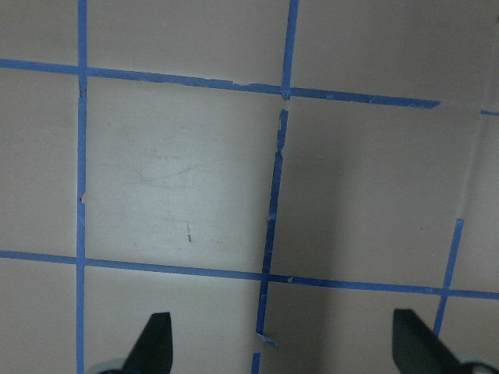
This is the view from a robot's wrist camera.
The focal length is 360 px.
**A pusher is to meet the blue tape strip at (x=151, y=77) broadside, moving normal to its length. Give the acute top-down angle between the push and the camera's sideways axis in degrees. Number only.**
85

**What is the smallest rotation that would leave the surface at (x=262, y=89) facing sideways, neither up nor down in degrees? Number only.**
90

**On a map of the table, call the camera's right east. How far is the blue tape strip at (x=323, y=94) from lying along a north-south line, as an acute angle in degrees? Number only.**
85

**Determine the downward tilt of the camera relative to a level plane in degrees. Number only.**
79

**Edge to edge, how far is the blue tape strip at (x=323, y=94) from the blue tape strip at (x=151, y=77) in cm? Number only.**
1.3

